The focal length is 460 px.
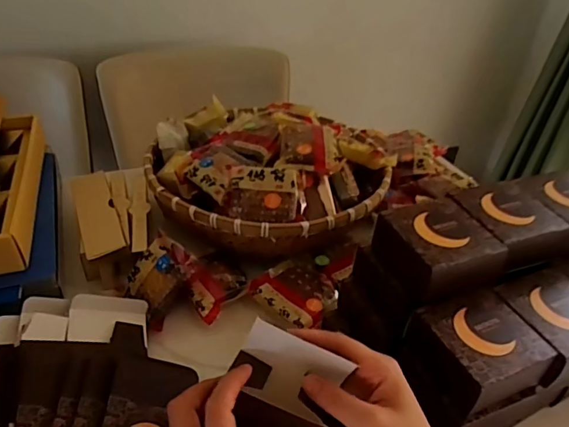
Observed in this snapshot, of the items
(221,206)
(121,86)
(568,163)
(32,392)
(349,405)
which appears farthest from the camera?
(568,163)

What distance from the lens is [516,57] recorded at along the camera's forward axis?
66.14 inches

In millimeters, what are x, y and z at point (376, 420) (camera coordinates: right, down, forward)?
(64, 144, 324)

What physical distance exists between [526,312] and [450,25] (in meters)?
1.716

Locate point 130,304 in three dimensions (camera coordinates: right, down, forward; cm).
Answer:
(-18.1, 10.7, 53.5)

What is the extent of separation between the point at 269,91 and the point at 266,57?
0.248 ft

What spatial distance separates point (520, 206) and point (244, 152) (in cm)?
34.0

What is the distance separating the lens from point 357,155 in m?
0.661

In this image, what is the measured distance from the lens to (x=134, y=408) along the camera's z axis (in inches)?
16.13

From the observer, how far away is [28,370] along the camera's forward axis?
426mm

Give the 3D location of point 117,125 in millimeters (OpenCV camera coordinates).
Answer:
(-373, -195, 1014)

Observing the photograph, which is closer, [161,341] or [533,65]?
[161,341]

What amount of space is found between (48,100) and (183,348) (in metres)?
0.684

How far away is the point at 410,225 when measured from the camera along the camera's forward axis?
438 mm

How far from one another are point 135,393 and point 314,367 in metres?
0.176

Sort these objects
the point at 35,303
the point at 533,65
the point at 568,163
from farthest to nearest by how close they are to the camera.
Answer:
1. the point at 533,65
2. the point at 568,163
3. the point at 35,303

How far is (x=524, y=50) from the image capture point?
5.375 ft

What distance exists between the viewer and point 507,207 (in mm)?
473

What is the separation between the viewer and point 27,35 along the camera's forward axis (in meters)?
1.300

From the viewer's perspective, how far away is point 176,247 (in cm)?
55.9

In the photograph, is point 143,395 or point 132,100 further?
point 132,100

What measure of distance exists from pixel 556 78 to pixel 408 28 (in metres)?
0.823

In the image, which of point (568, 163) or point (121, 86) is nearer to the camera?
point (121, 86)
